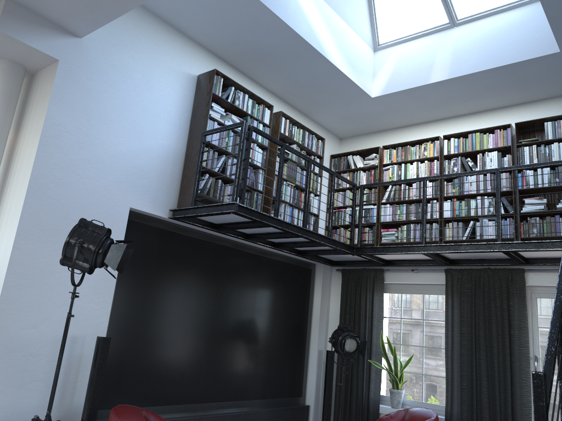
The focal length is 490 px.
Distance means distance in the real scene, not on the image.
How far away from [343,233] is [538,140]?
9.25 feet

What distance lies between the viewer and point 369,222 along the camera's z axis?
690 centimetres

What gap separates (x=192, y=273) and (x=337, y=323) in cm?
267

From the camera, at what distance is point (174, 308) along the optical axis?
16.9 feet

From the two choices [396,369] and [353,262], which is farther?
[353,262]

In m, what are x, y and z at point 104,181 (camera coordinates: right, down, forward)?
(-1.65, -0.09, 4.54)

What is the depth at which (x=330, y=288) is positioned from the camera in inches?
288

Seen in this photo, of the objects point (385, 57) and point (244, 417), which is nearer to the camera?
point (244, 417)

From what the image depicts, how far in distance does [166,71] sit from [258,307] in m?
3.07

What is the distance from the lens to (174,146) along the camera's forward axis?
524cm

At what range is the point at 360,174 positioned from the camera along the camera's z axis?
7.24 metres

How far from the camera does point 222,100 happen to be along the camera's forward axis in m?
5.51

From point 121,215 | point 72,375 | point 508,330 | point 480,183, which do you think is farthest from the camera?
point 480,183

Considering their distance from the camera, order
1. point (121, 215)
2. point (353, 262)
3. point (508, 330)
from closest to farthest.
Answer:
point (121, 215) → point (508, 330) → point (353, 262)

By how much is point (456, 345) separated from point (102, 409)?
401cm

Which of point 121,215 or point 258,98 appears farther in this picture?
point 258,98

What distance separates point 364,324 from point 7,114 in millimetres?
4971

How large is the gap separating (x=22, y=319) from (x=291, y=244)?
10.4 feet

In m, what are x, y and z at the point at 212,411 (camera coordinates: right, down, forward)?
(-0.76, 2.46, 5.42)

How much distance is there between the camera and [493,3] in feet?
18.7

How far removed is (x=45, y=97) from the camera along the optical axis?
168 inches

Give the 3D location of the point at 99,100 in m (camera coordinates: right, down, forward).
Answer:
(-1.71, -0.85, 4.58)

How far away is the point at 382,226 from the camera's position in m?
6.83
